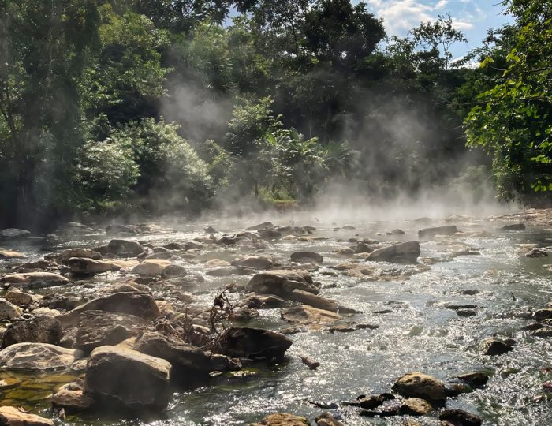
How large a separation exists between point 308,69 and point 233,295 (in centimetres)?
3453

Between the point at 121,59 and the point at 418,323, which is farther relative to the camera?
the point at 121,59

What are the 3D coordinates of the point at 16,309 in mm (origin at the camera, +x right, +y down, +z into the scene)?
(-3988, 1483, 8406)

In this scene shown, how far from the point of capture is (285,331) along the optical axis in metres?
7.61

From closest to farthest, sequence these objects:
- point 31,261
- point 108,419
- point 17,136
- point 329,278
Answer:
point 108,419 < point 329,278 < point 31,261 < point 17,136

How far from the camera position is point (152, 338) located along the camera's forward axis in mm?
6020

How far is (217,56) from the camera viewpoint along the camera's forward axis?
4272cm

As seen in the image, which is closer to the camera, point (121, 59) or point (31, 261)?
point (31, 261)

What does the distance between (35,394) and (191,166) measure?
88.3 ft

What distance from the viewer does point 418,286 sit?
35.3 ft

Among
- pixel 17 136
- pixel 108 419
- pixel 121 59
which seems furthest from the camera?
pixel 121 59

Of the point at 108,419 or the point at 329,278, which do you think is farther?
the point at 329,278

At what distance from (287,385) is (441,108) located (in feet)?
125

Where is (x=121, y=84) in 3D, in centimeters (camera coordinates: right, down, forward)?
(-1063, -889, 3775)

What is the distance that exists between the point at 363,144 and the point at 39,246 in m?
27.8

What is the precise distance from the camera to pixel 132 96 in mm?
38156

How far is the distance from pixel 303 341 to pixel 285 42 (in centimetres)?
4182

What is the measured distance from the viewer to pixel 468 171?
3566cm

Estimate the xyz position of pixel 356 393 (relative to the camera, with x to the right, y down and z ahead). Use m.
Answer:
(0.81, 1.81, 5.50)

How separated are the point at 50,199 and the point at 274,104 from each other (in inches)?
872

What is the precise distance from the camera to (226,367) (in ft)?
20.4

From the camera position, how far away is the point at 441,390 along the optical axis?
17.3 feet

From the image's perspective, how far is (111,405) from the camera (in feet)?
17.1
